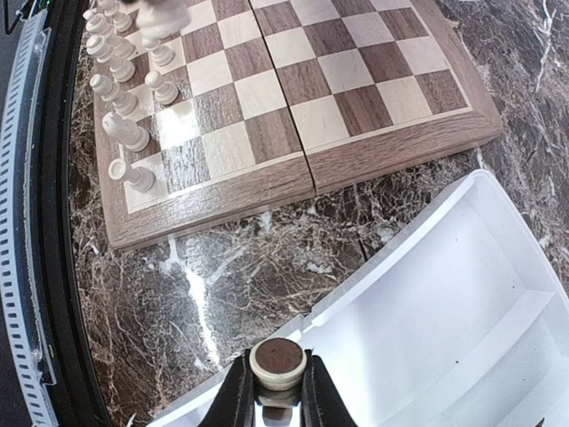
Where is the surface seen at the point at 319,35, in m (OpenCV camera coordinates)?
(0.030, -0.124, 0.186)

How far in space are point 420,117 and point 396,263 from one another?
94 mm

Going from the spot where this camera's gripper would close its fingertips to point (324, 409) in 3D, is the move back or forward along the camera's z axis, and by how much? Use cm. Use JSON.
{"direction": "back", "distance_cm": 3.1}

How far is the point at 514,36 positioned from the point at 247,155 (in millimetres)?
277

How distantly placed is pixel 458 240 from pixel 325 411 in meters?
0.164

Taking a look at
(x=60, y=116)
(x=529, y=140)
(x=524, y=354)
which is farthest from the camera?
(x=60, y=116)

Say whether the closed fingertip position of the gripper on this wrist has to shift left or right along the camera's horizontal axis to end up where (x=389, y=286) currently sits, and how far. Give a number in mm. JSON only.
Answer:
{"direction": "right", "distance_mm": 72}

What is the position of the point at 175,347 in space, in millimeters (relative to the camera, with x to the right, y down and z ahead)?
(-73, 96, 198)

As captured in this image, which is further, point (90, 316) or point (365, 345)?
point (90, 316)

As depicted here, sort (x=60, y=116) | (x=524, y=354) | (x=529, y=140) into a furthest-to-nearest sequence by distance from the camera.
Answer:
1. (x=60, y=116)
2. (x=529, y=140)
3. (x=524, y=354)

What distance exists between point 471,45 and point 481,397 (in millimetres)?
283

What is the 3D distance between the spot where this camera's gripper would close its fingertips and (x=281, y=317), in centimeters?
10.0

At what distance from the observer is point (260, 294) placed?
7.71 inches

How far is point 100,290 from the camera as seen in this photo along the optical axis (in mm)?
210

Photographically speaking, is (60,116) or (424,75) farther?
(60,116)

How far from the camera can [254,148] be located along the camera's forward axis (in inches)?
7.12

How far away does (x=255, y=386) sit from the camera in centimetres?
8.1

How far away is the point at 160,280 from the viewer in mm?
205

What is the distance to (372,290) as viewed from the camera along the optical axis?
184mm

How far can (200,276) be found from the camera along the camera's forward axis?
7.95 inches

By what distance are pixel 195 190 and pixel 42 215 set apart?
174mm

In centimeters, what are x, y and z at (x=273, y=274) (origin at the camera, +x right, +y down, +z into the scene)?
(-0.2, 3.9, 19.6)

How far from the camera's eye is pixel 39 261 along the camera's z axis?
0.725 ft

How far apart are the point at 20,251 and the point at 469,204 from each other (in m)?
0.387

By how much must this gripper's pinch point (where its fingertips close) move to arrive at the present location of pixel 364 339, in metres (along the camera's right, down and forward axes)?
(0.057, 0.029, 0.087)

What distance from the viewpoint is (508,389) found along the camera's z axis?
0.521 feet

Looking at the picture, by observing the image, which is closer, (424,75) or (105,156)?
(424,75)
